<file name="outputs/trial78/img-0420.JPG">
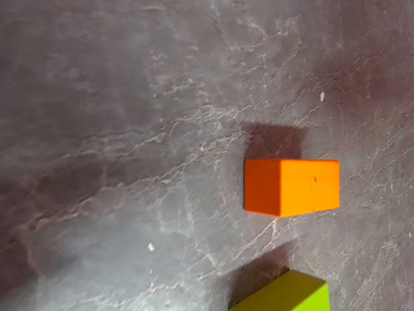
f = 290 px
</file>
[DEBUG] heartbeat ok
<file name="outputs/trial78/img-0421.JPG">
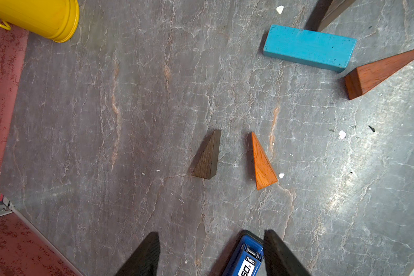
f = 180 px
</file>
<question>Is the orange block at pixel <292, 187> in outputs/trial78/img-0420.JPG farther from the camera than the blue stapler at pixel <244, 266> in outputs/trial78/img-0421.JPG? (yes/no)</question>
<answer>No.</answer>
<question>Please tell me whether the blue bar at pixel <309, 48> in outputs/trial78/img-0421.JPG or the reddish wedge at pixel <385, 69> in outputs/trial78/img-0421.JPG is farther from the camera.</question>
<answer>The blue bar.</answer>
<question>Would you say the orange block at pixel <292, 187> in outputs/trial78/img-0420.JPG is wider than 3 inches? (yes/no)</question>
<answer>No.</answer>
